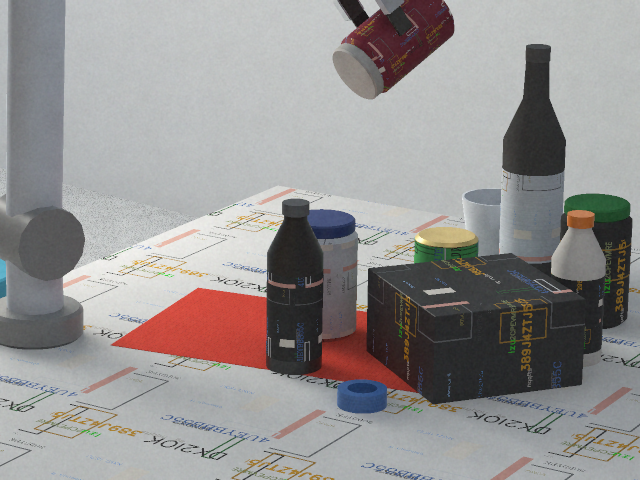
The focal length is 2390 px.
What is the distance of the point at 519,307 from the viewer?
2548 millimetres

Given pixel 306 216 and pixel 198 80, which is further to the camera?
pixel 198 80

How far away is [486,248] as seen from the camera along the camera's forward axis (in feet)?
9.858

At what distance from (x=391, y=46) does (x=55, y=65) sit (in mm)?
446

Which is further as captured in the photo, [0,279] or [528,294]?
[0,279]

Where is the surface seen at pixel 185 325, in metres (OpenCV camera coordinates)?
(-0.157, 0.100, 2.780)

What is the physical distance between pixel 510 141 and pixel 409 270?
28.9 centimetres

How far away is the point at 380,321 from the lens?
8.707 ft

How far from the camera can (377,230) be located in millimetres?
3169

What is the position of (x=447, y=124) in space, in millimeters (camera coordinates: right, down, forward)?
(295, -268, 5527)

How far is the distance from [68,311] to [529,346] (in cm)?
53.4

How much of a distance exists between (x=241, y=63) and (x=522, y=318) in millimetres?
3407

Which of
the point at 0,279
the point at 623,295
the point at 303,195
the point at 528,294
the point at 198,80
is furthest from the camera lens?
the point at 198,80

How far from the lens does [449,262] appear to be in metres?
2.698

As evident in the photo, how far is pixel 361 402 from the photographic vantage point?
2.511 m

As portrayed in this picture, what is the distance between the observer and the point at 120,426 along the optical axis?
97.19 inches

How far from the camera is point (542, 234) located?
2892mm
